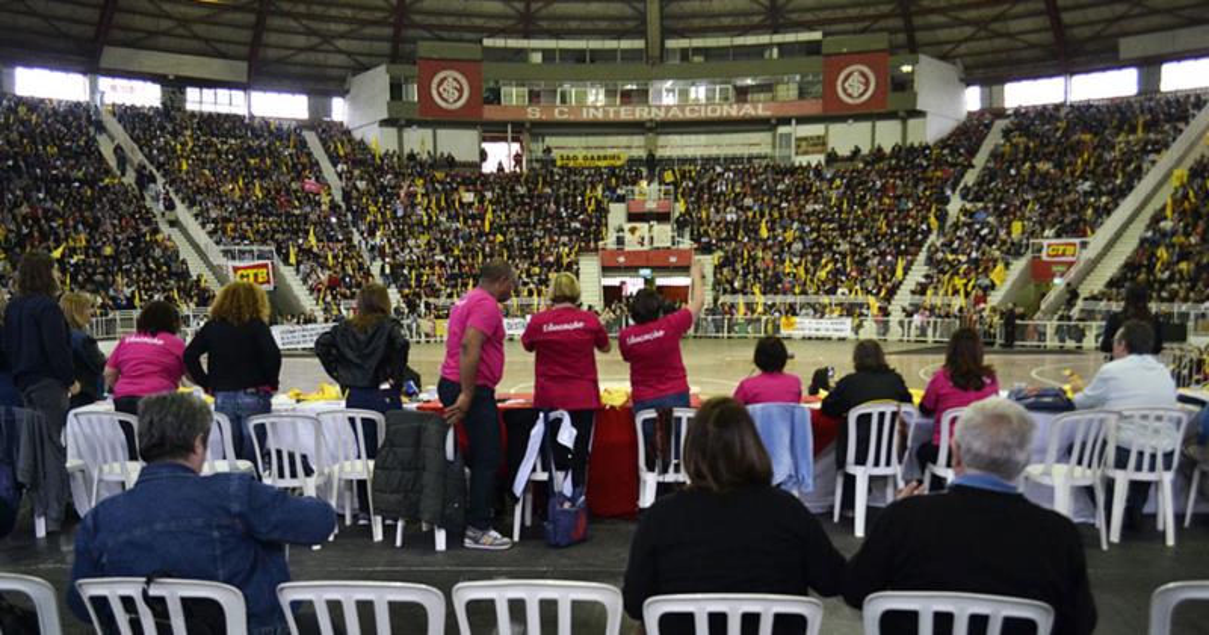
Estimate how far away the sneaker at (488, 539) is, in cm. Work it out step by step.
Edge pixels: (463, 538), (512, 540)
Physical size across the line of sight ≈ 30.0 cm
Apparent size = sqrt((512 - 463)^2 + (540 - 538)^2) = 49 px
Focal length ≈ 840 px
Depth = focal length * physical size / apparent size = 840 * 30.0 / 49 = 514.3 cm
